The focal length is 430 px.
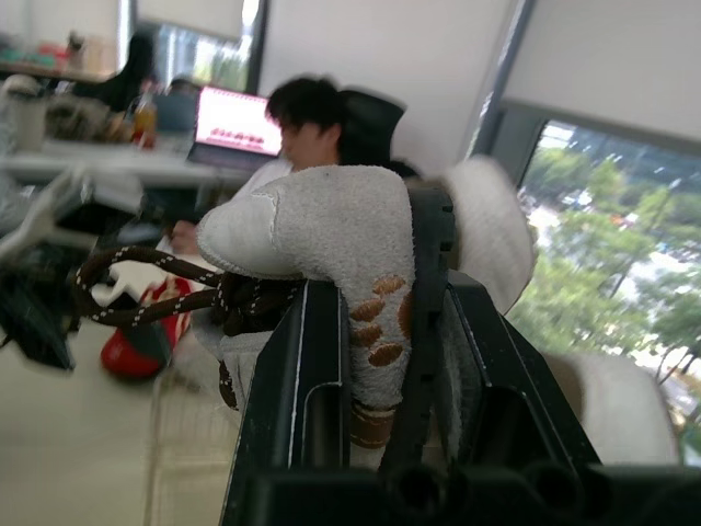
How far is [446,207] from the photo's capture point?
0.279ft

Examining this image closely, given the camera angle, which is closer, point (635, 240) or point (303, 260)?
point (303, 260)

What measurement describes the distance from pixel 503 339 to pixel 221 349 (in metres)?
0.075

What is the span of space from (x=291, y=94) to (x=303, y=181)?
35.86 inches

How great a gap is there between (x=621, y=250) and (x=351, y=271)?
109.0 cm

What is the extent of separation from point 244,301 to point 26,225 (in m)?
0.212

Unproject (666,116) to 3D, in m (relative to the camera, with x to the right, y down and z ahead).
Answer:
(0.591, -0.261, 0.784)

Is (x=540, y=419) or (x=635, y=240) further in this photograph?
(x=635, y=240)

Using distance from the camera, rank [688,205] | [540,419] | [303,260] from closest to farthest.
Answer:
[540,419]
[303,260]
[688,205]

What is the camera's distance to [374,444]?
85 millimetres

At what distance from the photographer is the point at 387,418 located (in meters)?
0.084

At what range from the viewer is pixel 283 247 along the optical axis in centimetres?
8.7

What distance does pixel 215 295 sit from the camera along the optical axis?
0.116 m

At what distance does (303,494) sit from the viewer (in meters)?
0.047

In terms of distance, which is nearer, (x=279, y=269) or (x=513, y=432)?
(x=513, y=432)

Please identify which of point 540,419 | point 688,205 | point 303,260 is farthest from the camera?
point 688,205

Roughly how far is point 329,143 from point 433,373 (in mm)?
921

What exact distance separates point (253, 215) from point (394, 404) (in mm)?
48

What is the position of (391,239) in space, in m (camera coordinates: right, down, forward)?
(0.008, -0.004, 0.081)

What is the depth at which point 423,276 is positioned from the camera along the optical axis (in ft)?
0.266

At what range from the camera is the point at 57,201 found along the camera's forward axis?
261 millimetres

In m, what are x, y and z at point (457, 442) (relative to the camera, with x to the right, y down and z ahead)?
(0.018, 0.030, 0.070)

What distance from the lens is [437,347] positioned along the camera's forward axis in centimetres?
8.1
